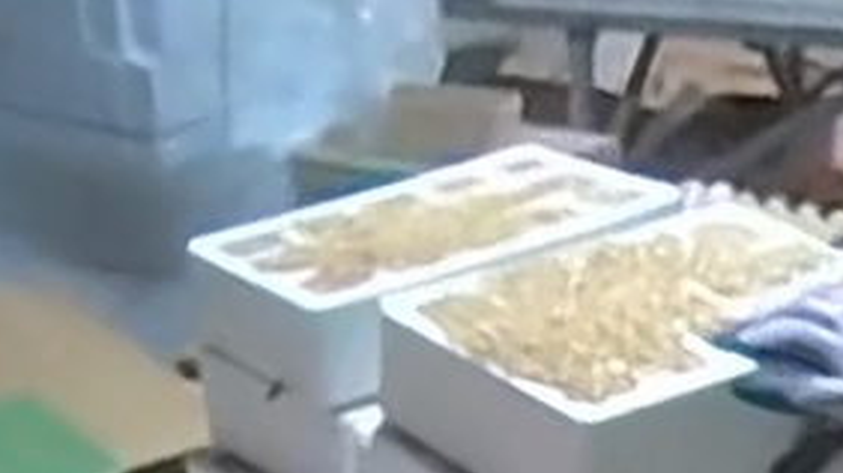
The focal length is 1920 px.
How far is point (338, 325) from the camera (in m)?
1.28
